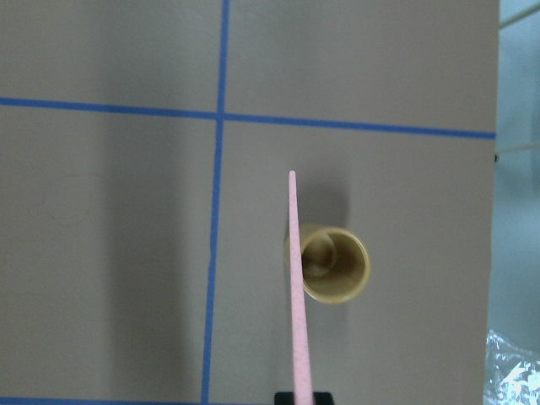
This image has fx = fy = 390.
<question>Need depth of the spot at (x=109, y=216) from the camera.</question>
<answer>19.3 inches</answer>
<question>Estimate the camera's range to the spot at (x=305, y=99).</question>
<answer>19.9 inches</answer>
<question>Please compute the straight-line distance between the spot at (x=364, y=220) and the spot at (x=43, y=86).</question>
<answer>17.3 inches</answer>
